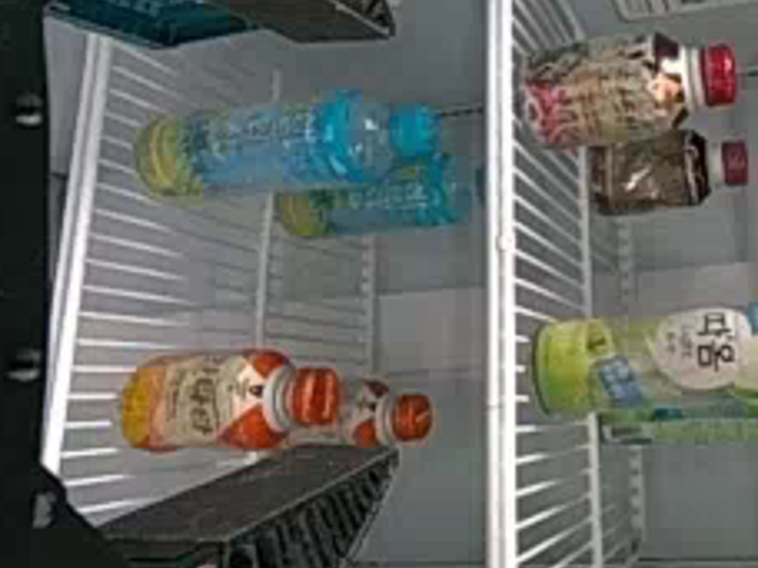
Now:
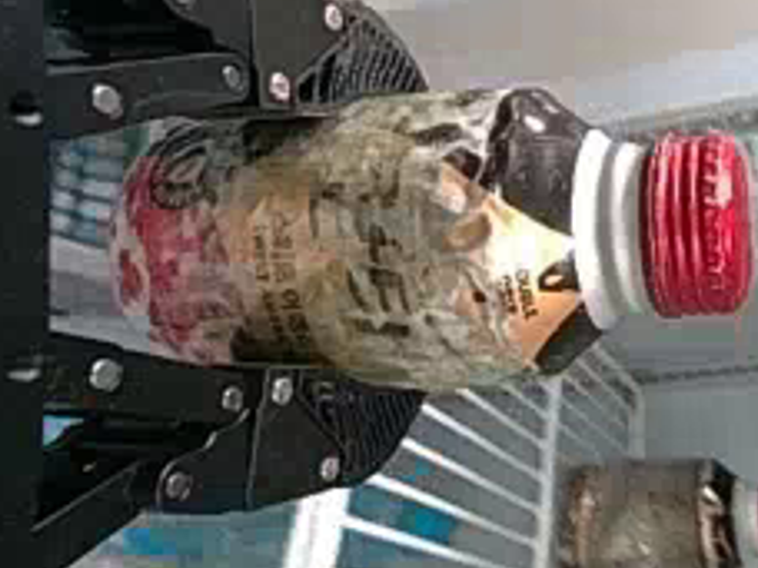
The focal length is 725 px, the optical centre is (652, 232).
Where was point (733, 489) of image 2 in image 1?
[705, 147]
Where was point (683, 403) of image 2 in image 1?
hidden
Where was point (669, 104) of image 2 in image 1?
out of view
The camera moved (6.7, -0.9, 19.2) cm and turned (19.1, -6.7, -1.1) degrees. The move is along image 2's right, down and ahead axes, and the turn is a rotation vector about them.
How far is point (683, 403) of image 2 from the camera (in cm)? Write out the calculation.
In image 1: hidden, so can't triangulate
Depth by eye ≈ 57.2 cm
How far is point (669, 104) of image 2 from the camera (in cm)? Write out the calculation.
In image 1: out of view, so can't triangulate
Depth by eye ≈ 31.0 cm
